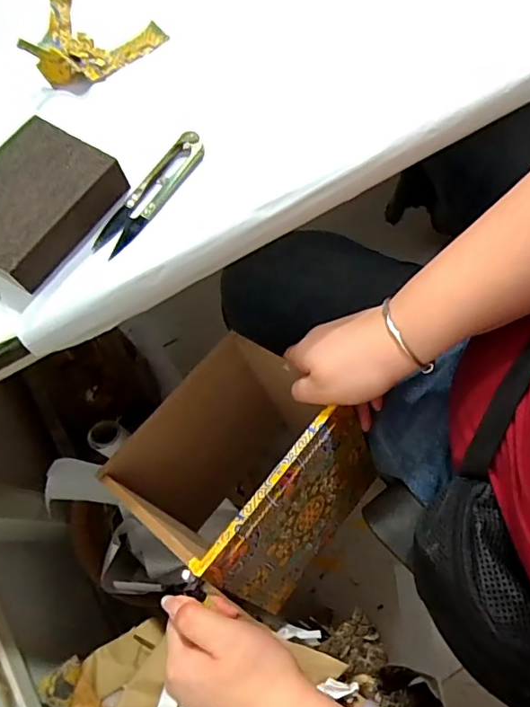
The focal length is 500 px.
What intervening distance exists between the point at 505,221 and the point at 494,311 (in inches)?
2.26

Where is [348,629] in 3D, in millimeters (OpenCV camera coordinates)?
(95, 304, 527)

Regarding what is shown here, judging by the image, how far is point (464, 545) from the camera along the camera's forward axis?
32.2 centimetres

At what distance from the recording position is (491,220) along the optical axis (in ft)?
1.054

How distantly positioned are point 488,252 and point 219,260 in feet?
0.585

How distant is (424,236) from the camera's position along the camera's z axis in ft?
3.578

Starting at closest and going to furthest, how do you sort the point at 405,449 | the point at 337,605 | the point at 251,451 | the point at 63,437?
the point at 405,449 < the point at 251,451 < the point at 337,605 < the point at 63,437

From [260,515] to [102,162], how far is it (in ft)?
0.879

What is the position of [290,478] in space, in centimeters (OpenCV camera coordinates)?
(2.3, 10.1, 39.8)

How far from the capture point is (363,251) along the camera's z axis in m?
0.606

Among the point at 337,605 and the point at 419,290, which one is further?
the point at 337,605

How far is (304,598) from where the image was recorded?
0.889 meters

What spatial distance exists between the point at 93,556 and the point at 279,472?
44.6cm

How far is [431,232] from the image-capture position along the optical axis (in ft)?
3.562

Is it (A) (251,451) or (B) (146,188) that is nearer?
(B) (146,188)

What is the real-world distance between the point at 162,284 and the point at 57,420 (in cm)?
71.7

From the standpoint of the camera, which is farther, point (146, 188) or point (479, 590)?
point (146, 188)

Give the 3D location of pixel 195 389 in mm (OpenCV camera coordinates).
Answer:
(-62, 35, 482)

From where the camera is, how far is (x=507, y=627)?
28.7 centimetres

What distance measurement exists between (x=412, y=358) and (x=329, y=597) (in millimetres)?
694

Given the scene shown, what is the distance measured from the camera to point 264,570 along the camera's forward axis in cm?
43.2

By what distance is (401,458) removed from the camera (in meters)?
0.456

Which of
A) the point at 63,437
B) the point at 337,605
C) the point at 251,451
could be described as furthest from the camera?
the point at 63,437
